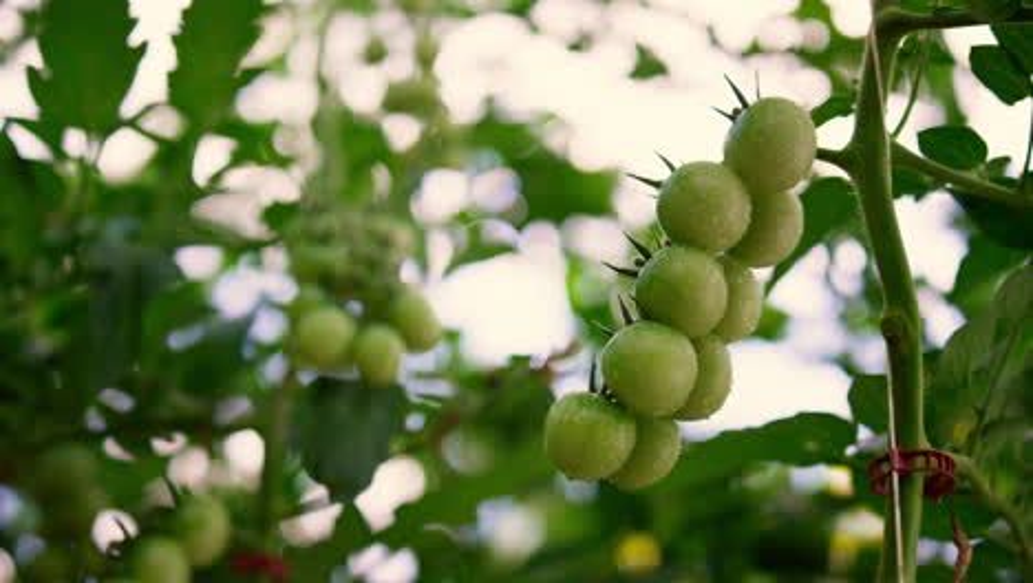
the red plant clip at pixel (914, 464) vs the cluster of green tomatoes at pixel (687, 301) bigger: the cluster of green tomatoes
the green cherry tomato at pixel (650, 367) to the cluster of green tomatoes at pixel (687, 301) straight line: 2 centimeters
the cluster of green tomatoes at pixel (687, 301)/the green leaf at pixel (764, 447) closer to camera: the cluster of green tomatoes
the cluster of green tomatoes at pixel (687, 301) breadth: 4 centimeters
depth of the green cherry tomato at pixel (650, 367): 45 centimeters
